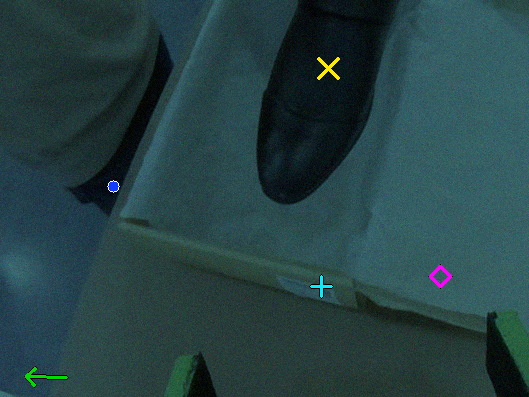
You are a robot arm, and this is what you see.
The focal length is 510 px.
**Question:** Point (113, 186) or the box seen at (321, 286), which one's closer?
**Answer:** the box seen at (321, 286)

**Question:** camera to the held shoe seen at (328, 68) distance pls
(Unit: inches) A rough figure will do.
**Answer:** 14 inches

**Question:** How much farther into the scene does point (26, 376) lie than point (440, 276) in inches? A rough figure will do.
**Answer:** 48 inches

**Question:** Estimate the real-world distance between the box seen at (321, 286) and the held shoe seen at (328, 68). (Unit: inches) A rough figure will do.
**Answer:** 7 inches

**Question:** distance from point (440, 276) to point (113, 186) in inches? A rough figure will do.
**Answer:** 23 inches

